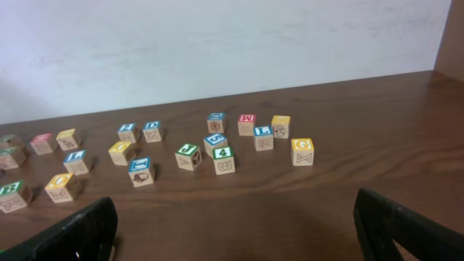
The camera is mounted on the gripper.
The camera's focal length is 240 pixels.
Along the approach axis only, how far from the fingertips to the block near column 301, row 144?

The block near column 301, row 144 is 0.241m ahead.

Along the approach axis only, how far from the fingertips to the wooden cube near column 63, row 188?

The wooden cube near column 63, row 188 is 0.196m ahead.

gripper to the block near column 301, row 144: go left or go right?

Pretty sure it's right.

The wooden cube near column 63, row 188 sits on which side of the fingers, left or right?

For the wooden cube near column 63, row 188, it's left.

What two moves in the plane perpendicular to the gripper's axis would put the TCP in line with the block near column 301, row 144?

To line the gripper up with the block near column 301, row 144 in its own frame, it should move 0.107m right and 0.097m down.

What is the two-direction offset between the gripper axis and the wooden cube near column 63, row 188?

It's 0.241m left and 0.145m down in the gripper's frame.

